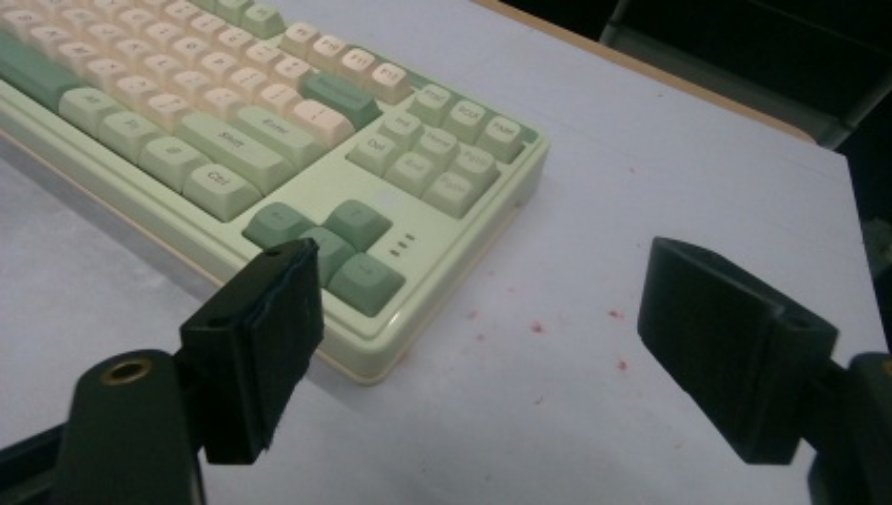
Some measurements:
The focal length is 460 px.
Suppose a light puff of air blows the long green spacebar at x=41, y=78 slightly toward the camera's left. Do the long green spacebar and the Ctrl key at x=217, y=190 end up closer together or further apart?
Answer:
Further apart
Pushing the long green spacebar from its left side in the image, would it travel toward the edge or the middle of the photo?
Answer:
The middle
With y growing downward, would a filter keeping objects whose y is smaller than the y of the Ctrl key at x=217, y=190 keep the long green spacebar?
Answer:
Yes
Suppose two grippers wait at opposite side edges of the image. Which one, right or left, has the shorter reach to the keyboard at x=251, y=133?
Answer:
Left
